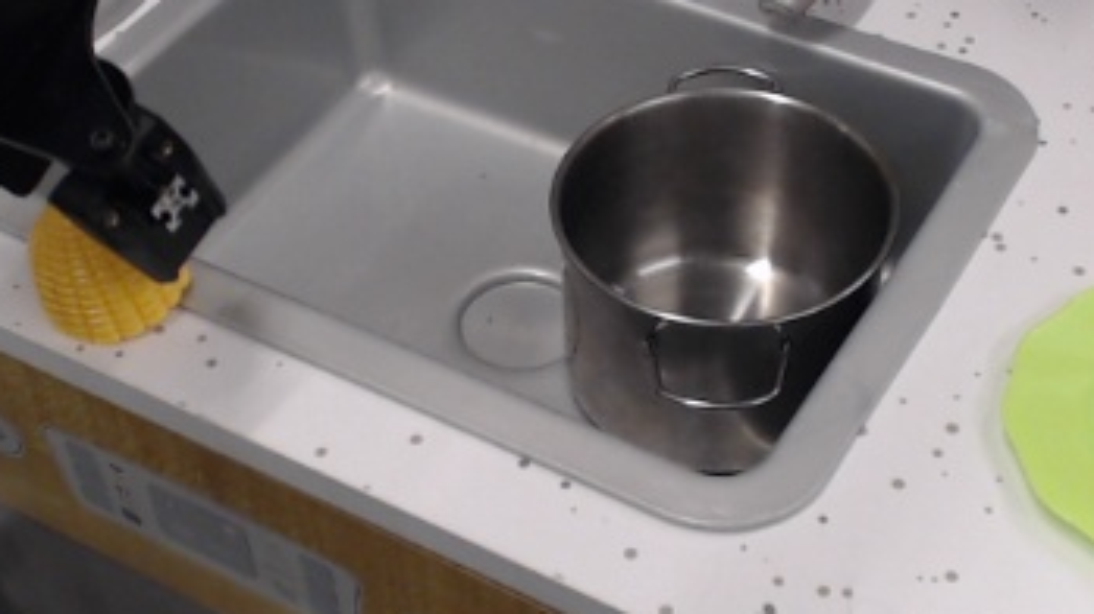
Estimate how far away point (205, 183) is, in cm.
44.4
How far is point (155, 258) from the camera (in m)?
0.439
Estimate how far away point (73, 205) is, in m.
0.416
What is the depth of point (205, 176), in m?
0.441
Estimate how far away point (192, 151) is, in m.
0.432
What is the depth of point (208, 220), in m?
0.461
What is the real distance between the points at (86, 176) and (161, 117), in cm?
2.1
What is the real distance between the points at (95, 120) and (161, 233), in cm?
5.0
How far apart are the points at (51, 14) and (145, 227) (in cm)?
5.1
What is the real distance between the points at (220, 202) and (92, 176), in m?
0.044
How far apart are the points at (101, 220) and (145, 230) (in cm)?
1.4
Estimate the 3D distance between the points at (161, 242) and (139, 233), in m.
0.022
